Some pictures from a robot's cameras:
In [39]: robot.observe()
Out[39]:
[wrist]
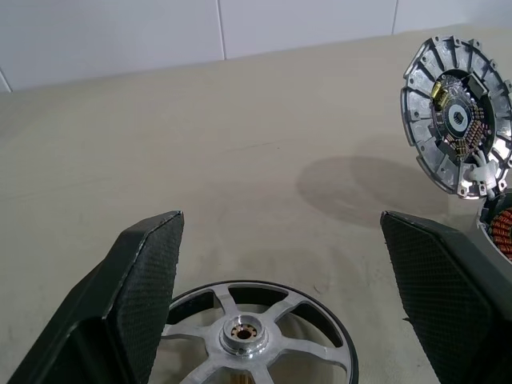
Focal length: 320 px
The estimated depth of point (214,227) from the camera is 20.3 cm.
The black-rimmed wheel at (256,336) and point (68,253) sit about 14.1 cm from each other.
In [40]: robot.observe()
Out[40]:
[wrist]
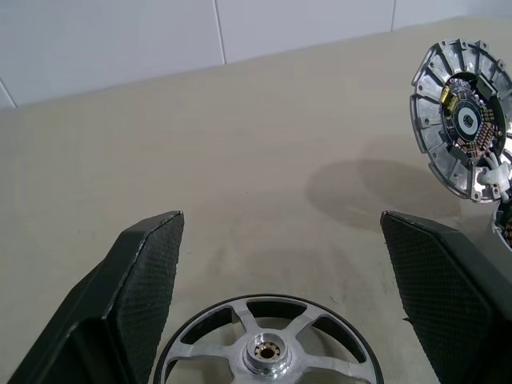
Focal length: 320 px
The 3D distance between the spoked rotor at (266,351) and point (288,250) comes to 7.8 cm.
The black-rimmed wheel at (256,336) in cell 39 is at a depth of 10.9 cm.
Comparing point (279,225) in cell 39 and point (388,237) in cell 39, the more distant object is point (279,225) in cell 39.
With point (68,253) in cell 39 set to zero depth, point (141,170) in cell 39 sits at 8.1 cm.
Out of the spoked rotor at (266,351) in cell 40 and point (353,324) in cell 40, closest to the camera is the spoked rotor at (266,351) in cell 40.
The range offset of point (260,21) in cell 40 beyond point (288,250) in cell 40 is 41.7 cm.
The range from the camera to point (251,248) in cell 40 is 19.4 cm.
